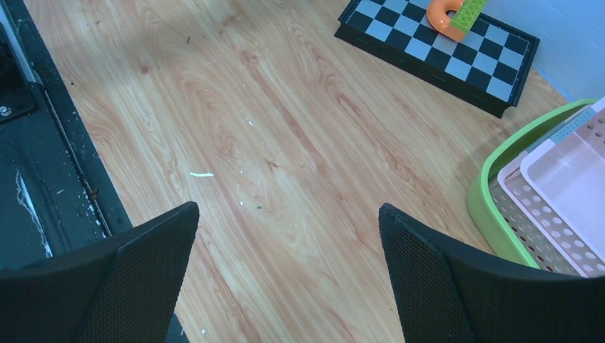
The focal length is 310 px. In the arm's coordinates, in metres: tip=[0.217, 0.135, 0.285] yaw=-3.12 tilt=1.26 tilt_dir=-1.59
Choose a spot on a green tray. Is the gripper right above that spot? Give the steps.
Green tray: pixel (509, 249)
Where the gripper would land: (275, 263)
Gap right in the picture ≈ 0.285 m
Gap up in the picture ≈ 0.012 m
Picture right, in the arm's axes = (cos(yaw), sin(yaw)) = (cos(-3.12), sin(-3.12)) = (-1.000, -0.022)
Picture up, in the arm's axes = (-sin(yaw), cos(yaw)) = (0.022, -1.000)
Move = gap right * picture right + gap up * picture up = 0.285 * (-1.000, -0.022) + 0.012 * (0.022, -1.000) = (-0.285, -0.018) m
Goal = tip + move = (0.217, 0.135) + (-0.285, -0.018) = (-0.068, 0.117) m
Length of the move = sqrt((-0.285)^2 + (-0.018)^2) = 0.286 m
Lined up (within 0.02 m)? 0.286 >= 0.02, so no
